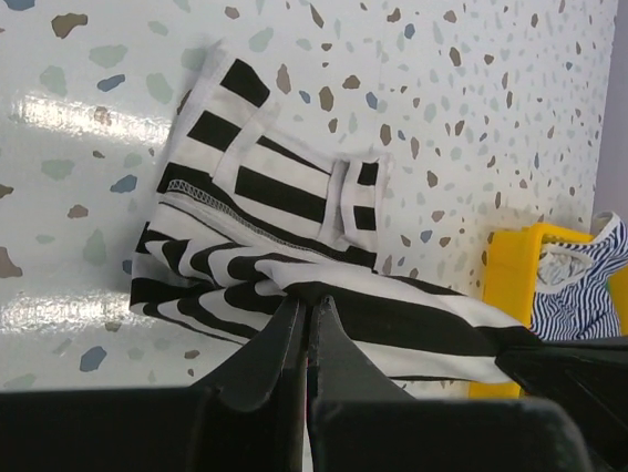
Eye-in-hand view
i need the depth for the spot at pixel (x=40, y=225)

23.5 centimetres

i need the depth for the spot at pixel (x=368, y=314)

16.0 centimetres

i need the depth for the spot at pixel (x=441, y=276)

45.2 centimetres

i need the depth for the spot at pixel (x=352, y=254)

36.1 centimetres

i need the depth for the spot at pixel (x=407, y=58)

38.7 centimetres

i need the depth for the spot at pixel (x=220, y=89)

27.7 centimetres

